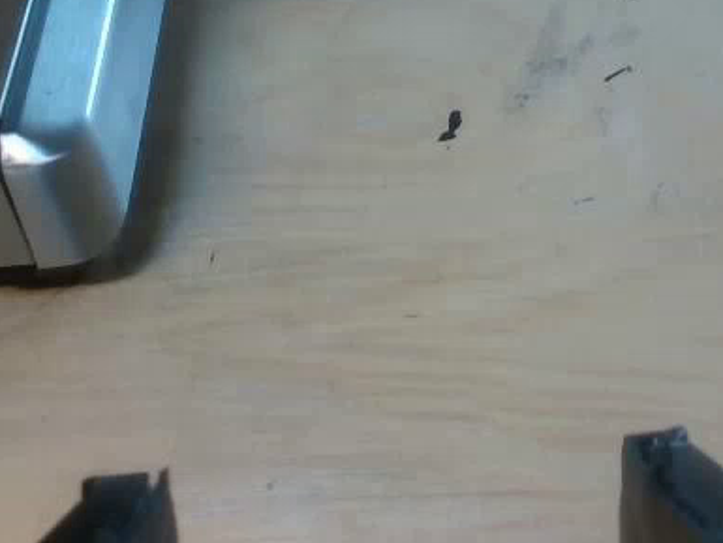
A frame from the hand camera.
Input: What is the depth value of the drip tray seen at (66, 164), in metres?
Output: 0.326
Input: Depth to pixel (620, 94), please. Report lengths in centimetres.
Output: 36.5
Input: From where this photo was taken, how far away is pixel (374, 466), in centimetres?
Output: 30.5
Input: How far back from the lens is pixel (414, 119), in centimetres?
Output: 37.5
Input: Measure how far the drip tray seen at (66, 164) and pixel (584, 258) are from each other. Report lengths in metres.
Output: 0.150
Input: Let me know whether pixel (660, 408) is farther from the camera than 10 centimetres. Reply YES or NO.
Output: YES
